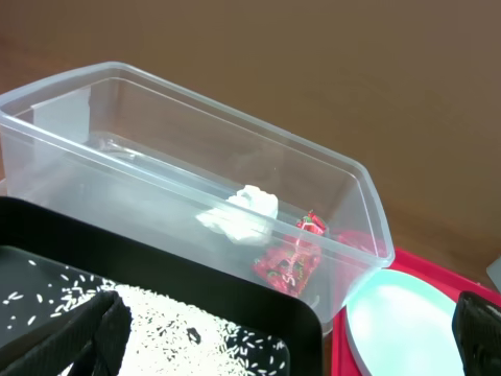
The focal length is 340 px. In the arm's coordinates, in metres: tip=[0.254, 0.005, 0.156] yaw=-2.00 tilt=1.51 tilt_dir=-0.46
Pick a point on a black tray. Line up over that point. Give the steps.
Black tray: at (12, 233)
Where the gripper would land: below the image
Offset right in the image ~ -0.162 m
Offset up in the image ~ 0.137 m
Image right, in the arm's axes = (cos(yaw), sin(yaw)) = (cos(-2.00), sin(-2.00)) = (-0.416, -0.909)
Image up, in the arm's axes = (-sin(yaw), cos(yaw)) = (0.909, -0.416)
Move = offset right * image right + offset up * image up = -0.162 * (-0.416, -0.909) + 0.137 * (0.909, -0.416) = (0.192, 0.090) m
New position = tip + move = (0.254, 0.005) + (0.192, 0.090) = (0.446, 0.095) m
Distance to move = sqrt(0.192**2 + 0.090**2) = 0.212 m
Lined up before the move (within 0.02 m)? 0.212 >= 0.02, so no
